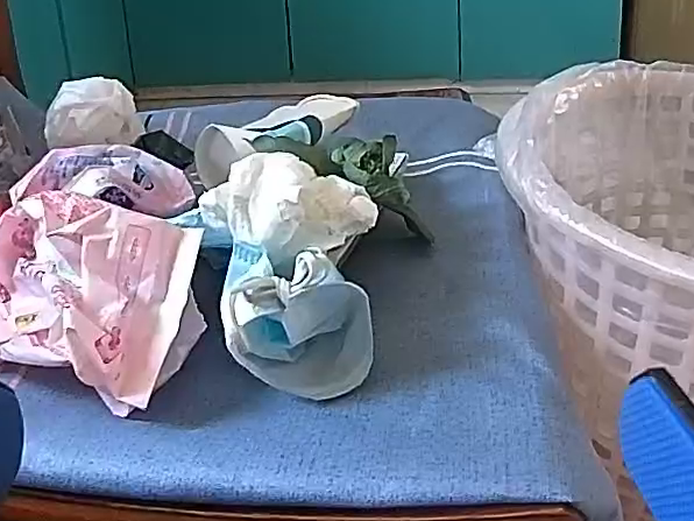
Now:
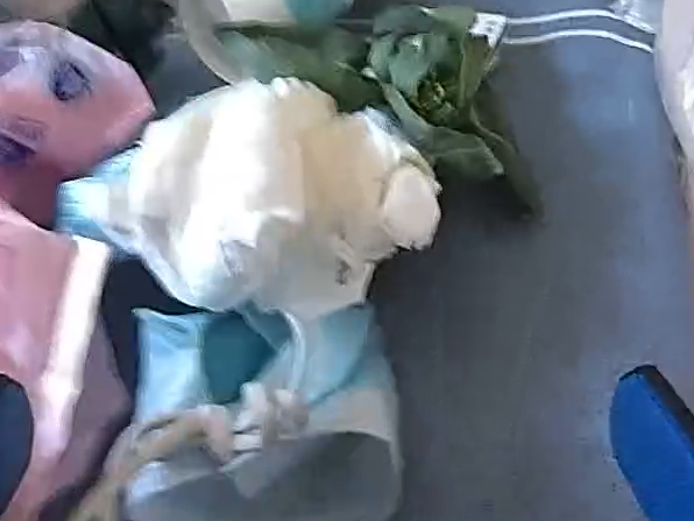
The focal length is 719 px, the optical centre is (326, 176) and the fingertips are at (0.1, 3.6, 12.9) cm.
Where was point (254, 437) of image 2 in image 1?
[300, 294]
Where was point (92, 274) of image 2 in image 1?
[194, 245]
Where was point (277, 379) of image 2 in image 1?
[309, 274]
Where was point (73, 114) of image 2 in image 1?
[152, 193]
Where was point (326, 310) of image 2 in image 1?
[326, 250]
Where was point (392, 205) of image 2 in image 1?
[355, 205]
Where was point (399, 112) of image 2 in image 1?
[350, 176]
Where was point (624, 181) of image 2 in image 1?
[484, 227]
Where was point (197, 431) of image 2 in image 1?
[271, 285]
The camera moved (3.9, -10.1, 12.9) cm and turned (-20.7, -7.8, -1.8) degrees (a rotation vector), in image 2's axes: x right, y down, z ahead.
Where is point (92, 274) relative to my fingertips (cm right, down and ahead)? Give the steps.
Same point in image 1: (194, 245)
Lens distortion: small
Corrected for the turn = (194, 245) rotated by (20.7, 7.8, 1.8) degrees = (294, -22)
Shift in y = -22 - 274 = -296 px
Pixels from centre = -22 - 176 = -198 px
Depth = (focal length × move down - pixels from centre × move ahead) / shift = (719 × (-10.1) - (-198) × 12.9) / (-296) = (-7261.9 - (-2554.2)) / (-296) = -4707.7 / (-296) = 15.9 cm
Right of the camera ≈ -5.4 cm
Down from the camera ≈ 2.3 cm
From the fingertips = (right, down, depth) - fingertips = (-5.4, 2.3, 15.9) - (0.1, 3.6, 12.9) = (-5.5, -1.3, 3.0) cm
Between the fingers? no
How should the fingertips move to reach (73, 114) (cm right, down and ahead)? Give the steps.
Same point in image 1: (152, 193)
Lens distortion: small
Corrected for the turn = (152, 193) rotated by (20.7, 7.8, 1.8) degrees = (250, -78)
Shift in y = -78 - 114 = -192 px
Pixels from centre = -78 - 176 = -254 px
Depth = (focal length × move down - pixels from centre × move ahead) / shift = (719 × (-10.1) - (-254) × 12.9) / (-192) = (-7261.9 - (-3276.6)) / (-192) = -3985.3 / (-192) = 20.8 cm
Right of the camera ≈ -7.6 cm
Down from the camera ≈ -1.9 cm
From the fingertips = (right, down, depth) - fingertips = (-7.6, -1.9, 20.8) - (0.1, 3.6, 12.9) = (-7.7, -5.5, 7.9) cm
Between the fingers? no
